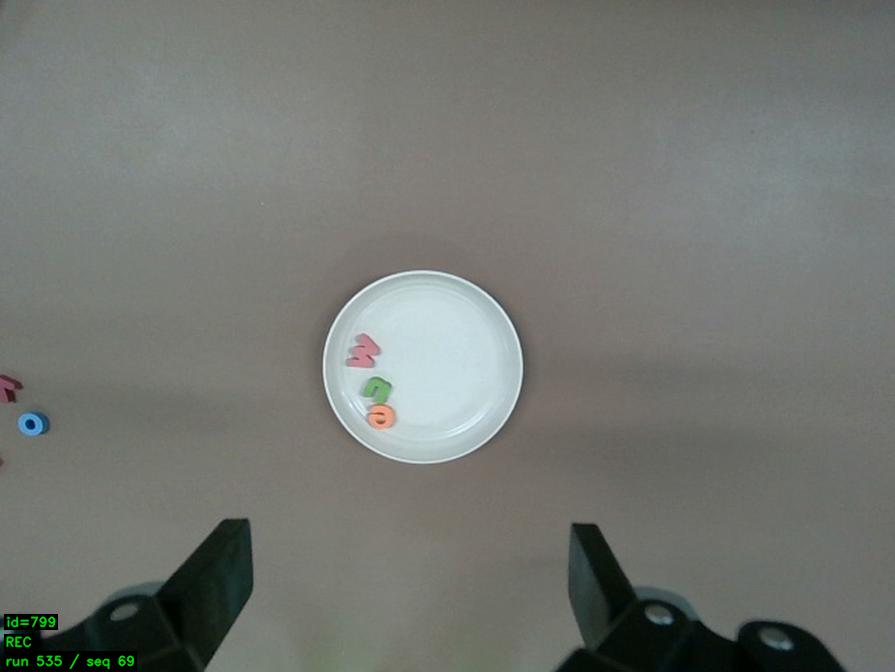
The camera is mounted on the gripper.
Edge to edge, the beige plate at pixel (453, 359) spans 201 millimetres.
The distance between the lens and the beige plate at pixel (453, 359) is 558 millimetres.
